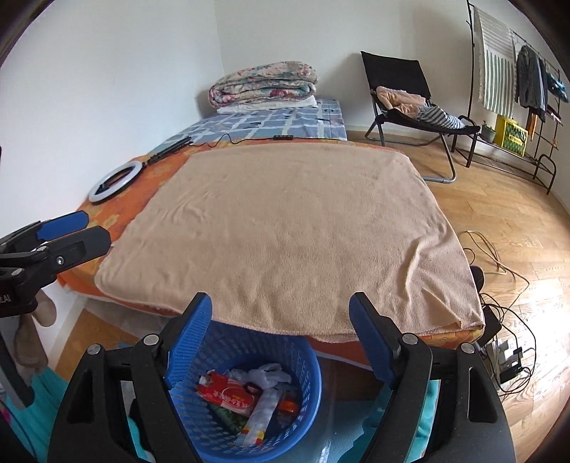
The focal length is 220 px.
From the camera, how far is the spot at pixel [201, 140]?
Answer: 88.6 centimeters
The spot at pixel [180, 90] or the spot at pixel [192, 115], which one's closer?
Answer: the spot at pixel [180, 90]
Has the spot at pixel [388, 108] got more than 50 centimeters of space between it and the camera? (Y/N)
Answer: Y
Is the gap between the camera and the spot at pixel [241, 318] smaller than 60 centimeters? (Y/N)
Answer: Y
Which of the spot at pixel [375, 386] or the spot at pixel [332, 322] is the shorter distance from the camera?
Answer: the spot at pixel [332, 322]
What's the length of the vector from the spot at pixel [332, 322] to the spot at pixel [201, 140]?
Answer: 94.2 centimeters
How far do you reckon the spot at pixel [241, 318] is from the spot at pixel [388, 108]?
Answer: 127.1 centimeters
